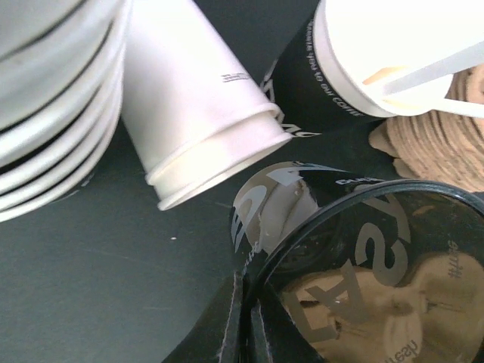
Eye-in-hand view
The scene depth at the round black lid at pixel (x=371, y=280) is 0.123m.
Depth-wise, the spot at (x=453, y=138) exceeds the spot at (x=139, y=117) by 0.045m.
Depth comparison of the spot at (x=162, y=160) and the spot at (x=450, y=141): the farther is the spot at (x=450, y=141).
Straight-line distance, the round black lid at pixel (x=371, y=280) to the spot at (x=416, y=234): 0.028m.
The distance between the lens and the spot at (x=55, y=213) is 0.183m.
Comparing how far the spot at (x=416, y=234) and the spot at (x=41, y=297) are from the camera, the farther is the spot at (x=41, y=297).
The direct distance between the spot at (x=453, y=138) and the spot at (x=162, y=160) works out to 0.187m.
